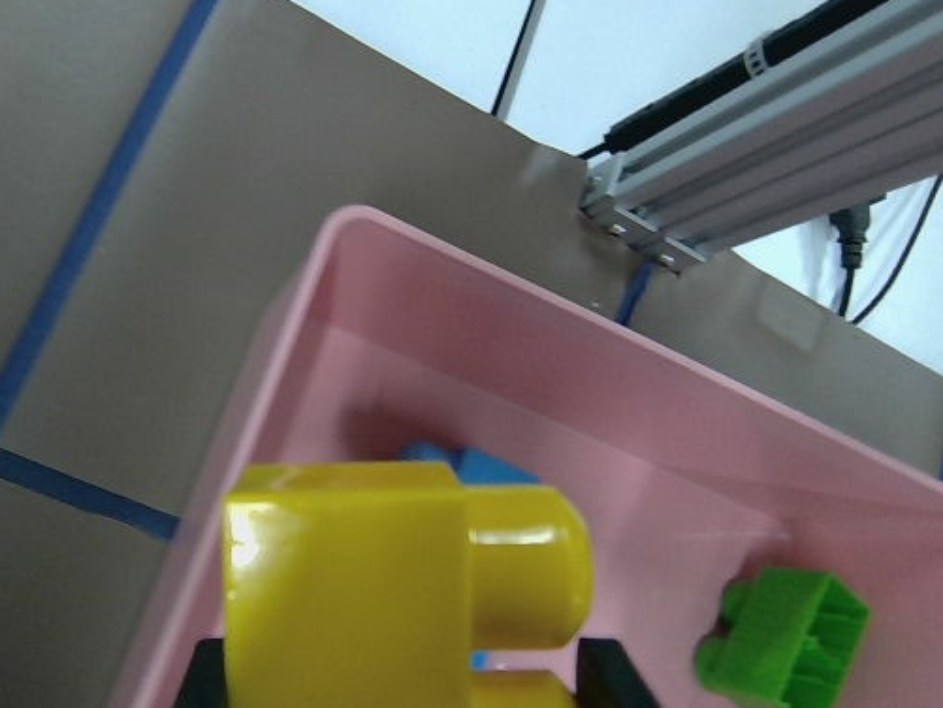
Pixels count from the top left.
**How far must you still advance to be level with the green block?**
21.6 cm along the approach axis.

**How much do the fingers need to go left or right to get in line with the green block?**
Close to 18.3 cm right.

